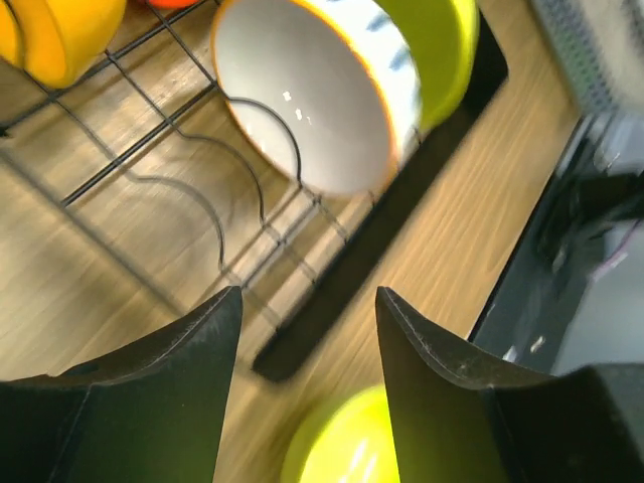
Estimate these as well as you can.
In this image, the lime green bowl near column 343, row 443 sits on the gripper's right.
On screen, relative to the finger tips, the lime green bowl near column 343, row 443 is lower.
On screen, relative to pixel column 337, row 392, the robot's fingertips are higher.
